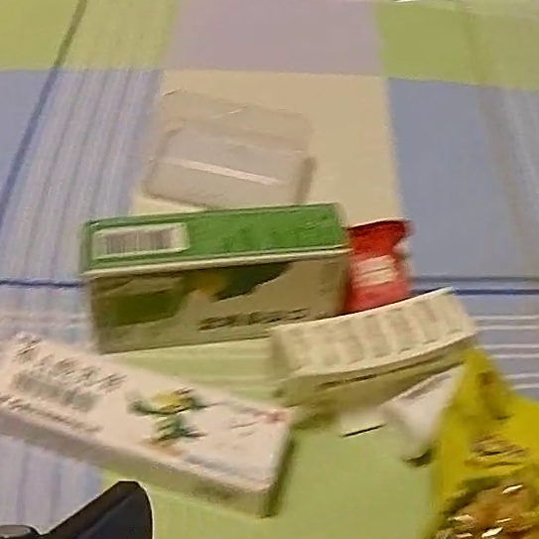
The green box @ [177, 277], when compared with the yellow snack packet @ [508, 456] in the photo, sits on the left.
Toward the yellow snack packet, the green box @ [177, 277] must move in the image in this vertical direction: down.
